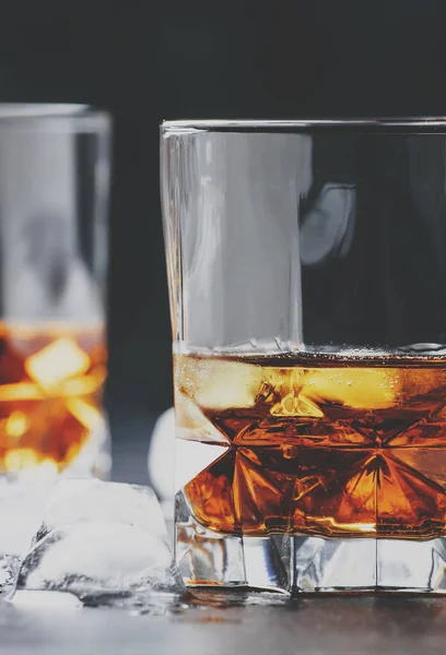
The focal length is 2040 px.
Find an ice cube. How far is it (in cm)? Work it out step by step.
Pixel: (102, 545)
Edges: (34, 543), (169, 547)
Span in the image = √((169 - 34)² + (547 - 543)²) = 135 px
Real span ≈ 2.7 cm
Depth = focal length × real span / span in the image = 2040 × 2.7 / 135 = 40.8 cm
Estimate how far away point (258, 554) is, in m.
0.408
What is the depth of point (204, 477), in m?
0.415
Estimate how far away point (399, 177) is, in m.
0.408
